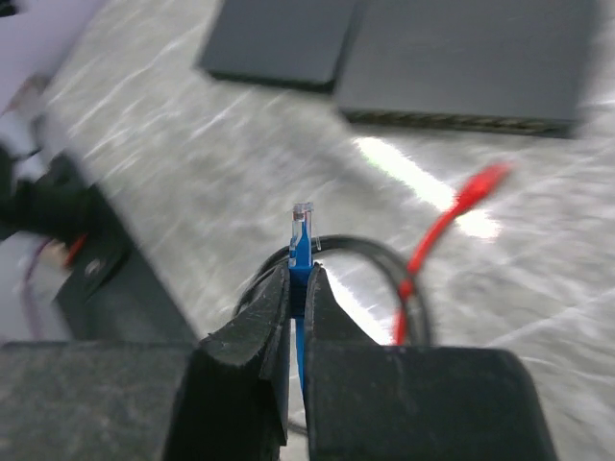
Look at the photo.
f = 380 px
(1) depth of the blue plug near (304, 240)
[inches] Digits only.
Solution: 5.4
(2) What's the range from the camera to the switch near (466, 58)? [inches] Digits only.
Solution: 9.7
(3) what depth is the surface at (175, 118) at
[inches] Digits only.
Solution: 15.8
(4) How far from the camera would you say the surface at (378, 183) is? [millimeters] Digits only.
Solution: 282
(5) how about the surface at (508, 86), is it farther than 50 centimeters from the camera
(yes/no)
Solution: no
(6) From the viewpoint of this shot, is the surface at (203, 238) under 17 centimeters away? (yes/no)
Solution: no
